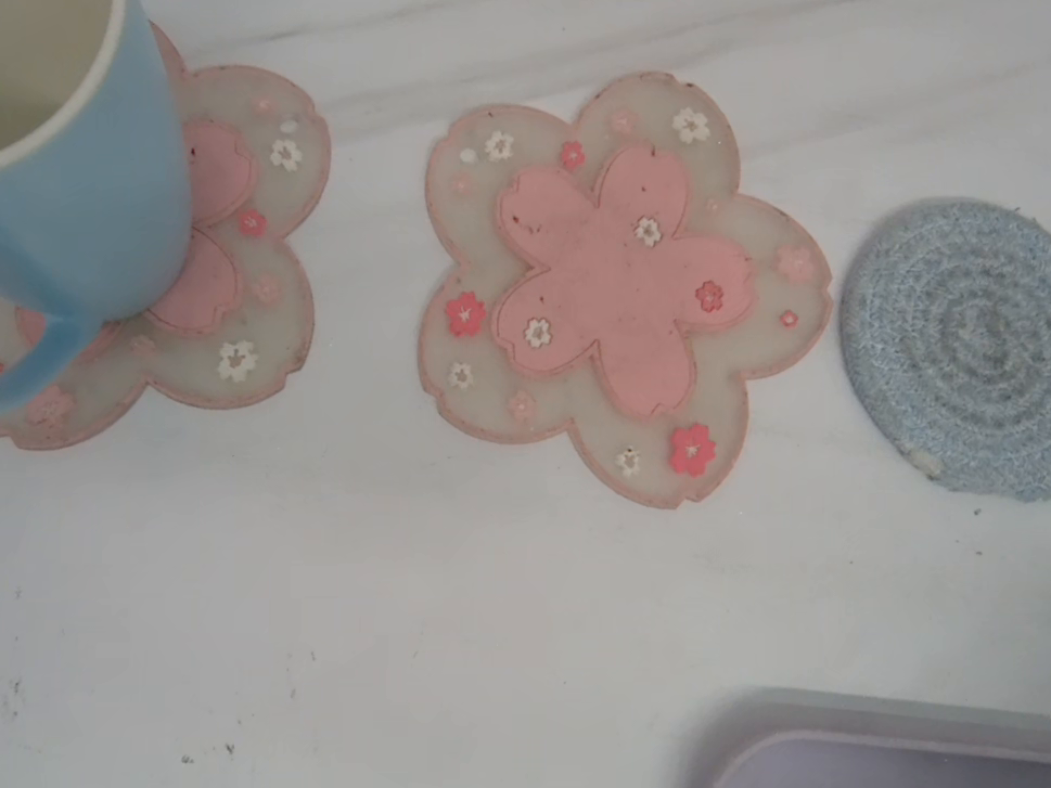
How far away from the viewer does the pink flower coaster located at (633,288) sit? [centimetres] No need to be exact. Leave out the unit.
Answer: 27
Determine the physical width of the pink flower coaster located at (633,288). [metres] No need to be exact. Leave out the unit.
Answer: 0.15
